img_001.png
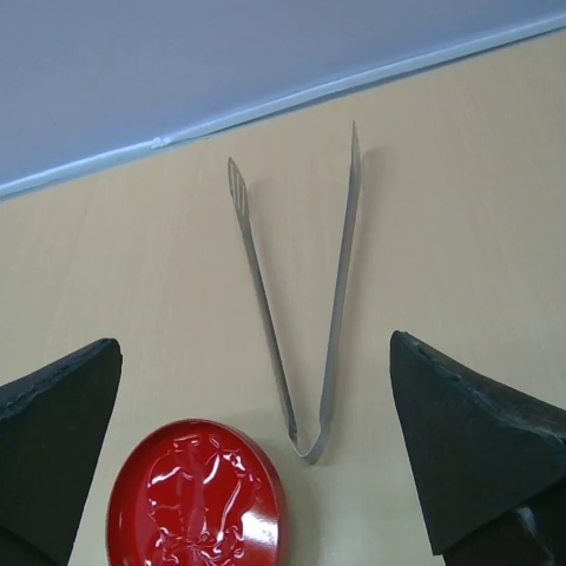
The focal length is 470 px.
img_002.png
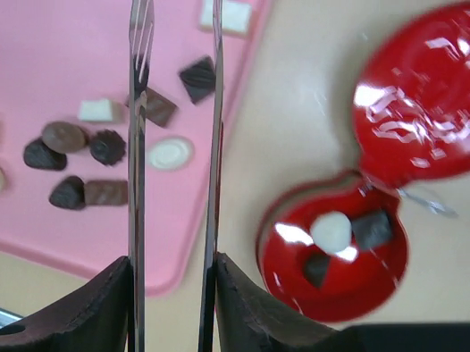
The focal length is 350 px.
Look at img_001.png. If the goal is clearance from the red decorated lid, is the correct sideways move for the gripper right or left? Right
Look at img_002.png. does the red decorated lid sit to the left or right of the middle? Right
